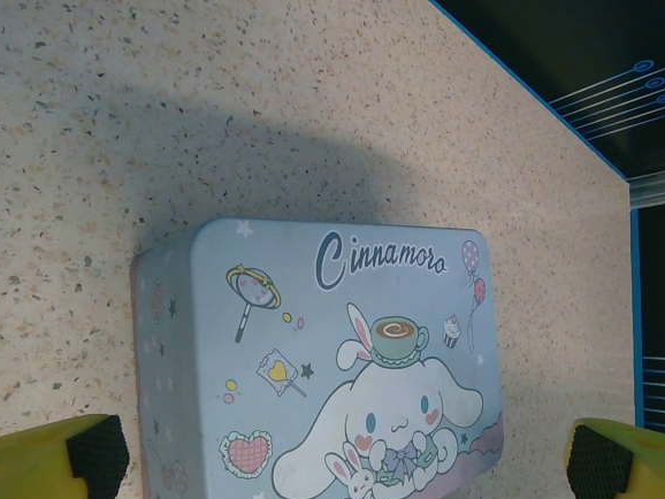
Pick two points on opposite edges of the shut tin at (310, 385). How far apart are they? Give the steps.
Actual size: about 18.5 cm
Opposite edges: (137, 385), (501, 385)
Apparent size = 501 - 137 = 364 px
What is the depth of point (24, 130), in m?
0.179
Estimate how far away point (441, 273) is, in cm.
22.2
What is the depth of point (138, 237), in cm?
20.4
